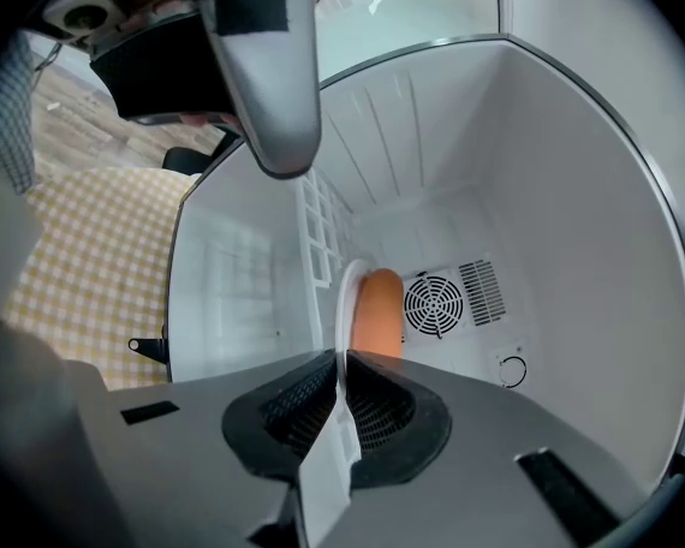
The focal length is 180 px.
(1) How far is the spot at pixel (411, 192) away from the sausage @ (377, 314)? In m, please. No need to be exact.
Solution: 0.21 meters.
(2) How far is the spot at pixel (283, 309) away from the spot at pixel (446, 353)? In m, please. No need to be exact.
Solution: 0.27 meters.
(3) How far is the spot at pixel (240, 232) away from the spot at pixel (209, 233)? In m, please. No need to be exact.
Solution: 0.05 meters.
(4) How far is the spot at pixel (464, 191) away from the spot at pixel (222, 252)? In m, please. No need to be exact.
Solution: 0.38 meters.
